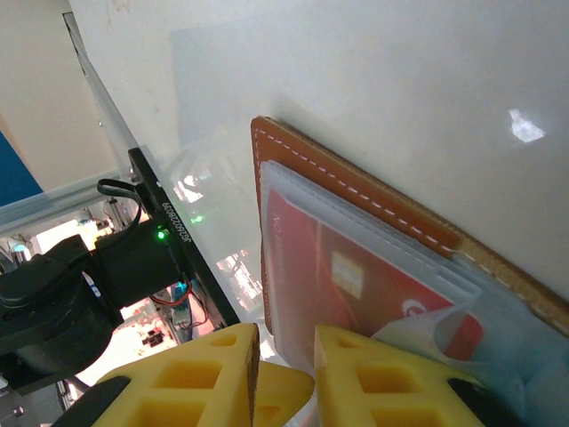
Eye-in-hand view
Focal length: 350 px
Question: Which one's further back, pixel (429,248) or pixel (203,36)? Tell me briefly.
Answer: The more distant is pixel (203,36).

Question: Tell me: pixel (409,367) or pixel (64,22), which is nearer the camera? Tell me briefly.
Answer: That would be pixel (409,367).

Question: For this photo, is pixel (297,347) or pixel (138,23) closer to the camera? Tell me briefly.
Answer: Pixel (297,347) is the nearer one.

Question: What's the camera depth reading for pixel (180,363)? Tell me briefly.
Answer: The depth is 71 mm.

